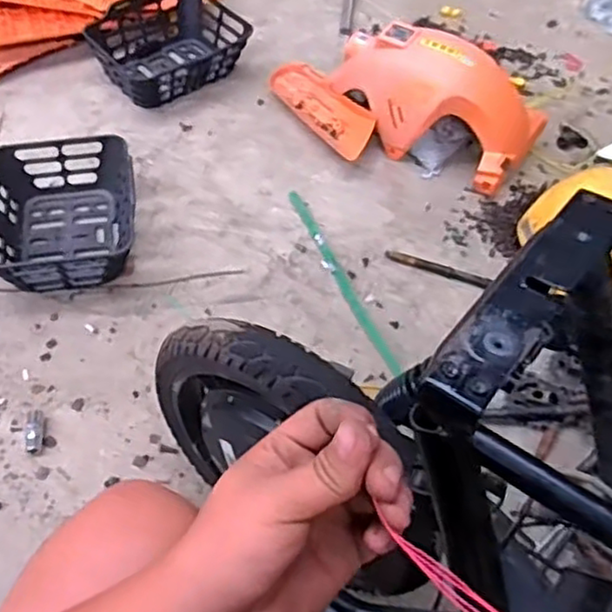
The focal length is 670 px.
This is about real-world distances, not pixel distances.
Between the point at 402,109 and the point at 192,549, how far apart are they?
4.161 feet

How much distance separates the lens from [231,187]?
1.460 m

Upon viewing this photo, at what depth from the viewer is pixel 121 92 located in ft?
5.367

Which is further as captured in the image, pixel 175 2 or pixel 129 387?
pixel 175 2

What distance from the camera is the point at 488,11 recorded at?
197.7 centimetres

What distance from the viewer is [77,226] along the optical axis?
1330mm

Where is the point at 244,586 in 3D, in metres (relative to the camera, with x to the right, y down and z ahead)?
(-0.028, 0.127, 0.298)

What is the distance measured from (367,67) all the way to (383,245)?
16.32 inches

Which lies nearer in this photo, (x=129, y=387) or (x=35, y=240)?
(x=129, y=387)

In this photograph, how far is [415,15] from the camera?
193.5cm

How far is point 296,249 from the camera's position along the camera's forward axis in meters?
1.338

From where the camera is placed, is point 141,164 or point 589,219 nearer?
point 589,219

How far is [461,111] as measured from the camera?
1.420 m

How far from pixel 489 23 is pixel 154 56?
0.919 meters

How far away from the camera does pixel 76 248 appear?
4.181 feet

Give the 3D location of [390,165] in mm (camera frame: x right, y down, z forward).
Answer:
(178, -311, 1547)

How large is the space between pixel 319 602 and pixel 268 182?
1221 mm

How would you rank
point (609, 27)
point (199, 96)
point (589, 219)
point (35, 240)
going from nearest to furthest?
point (589, 219) < point (35, 240) < point (199, 96) < point (609, 27)

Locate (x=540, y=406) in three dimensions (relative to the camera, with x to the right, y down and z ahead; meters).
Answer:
(0.366, 0.163, 1.143)

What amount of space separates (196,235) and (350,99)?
515 mm

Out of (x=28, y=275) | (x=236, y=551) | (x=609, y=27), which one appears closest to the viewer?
(x=236, y=551)

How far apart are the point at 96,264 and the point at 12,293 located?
17.4cm

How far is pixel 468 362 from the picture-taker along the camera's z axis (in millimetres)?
379
